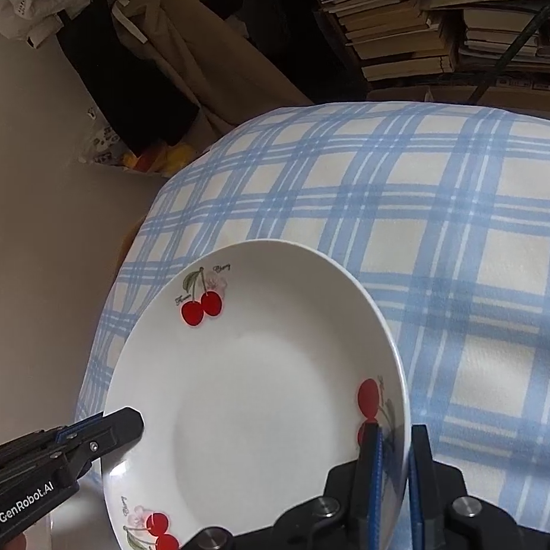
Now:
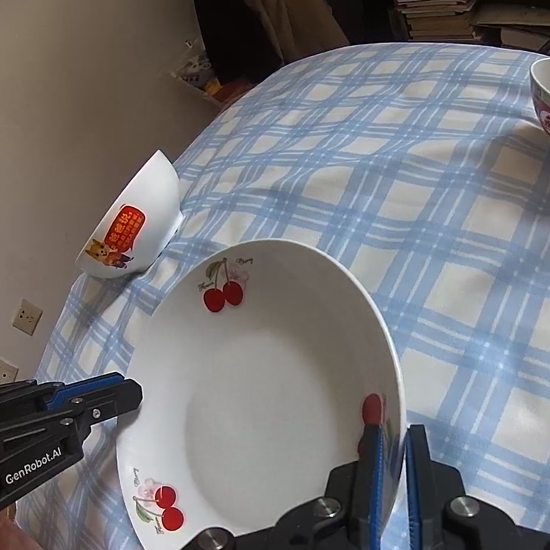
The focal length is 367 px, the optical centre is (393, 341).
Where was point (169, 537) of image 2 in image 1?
out of view
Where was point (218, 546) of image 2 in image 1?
on the gripper
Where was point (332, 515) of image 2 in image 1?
on the gripper
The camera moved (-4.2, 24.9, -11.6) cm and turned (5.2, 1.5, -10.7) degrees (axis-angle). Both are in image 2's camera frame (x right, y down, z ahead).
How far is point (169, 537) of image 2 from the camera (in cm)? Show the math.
Same point in image 1: out of view, so can't triangulate
Depth by eye ~ 15.0 cm
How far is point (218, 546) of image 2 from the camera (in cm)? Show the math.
Same point in image 1: it moves with the camera, so can't triangulate
Depth by eye ~ 6.4 cm
